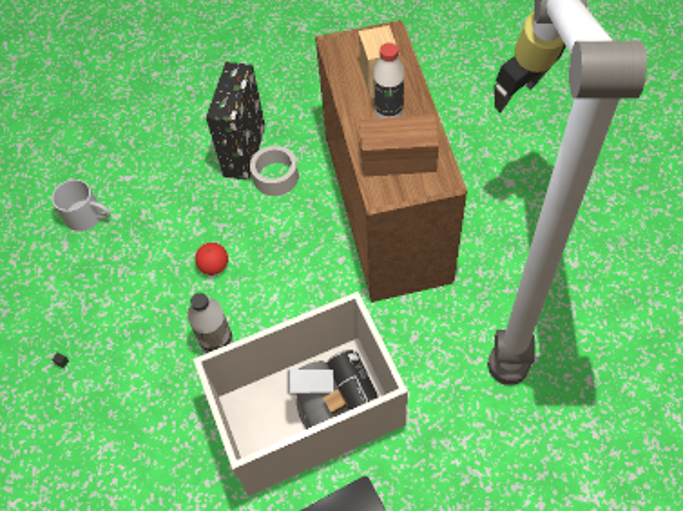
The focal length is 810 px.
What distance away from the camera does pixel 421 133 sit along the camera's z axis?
1.308 metres

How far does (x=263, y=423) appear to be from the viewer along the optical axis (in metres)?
1.483

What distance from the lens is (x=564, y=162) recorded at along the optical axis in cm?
92.8

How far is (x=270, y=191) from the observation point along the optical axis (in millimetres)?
1717

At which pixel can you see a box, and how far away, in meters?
[236, 120], 1.594 meters

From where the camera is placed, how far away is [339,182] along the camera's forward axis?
1729mm

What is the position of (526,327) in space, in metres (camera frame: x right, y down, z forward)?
(0.299, 0.115, 1.306)

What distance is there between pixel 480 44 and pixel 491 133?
0.271m

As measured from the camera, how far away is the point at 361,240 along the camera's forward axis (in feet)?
5.430

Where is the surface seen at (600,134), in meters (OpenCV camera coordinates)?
(0.282, -0.131, 0.870)

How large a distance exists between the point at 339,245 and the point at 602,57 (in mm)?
935

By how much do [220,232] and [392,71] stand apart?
22.26 inches

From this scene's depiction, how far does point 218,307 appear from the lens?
1.464 meters

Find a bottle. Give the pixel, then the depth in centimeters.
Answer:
(388,82), 132.7 centimeters

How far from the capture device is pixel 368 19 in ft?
6.504

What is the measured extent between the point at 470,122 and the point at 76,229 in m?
0.878
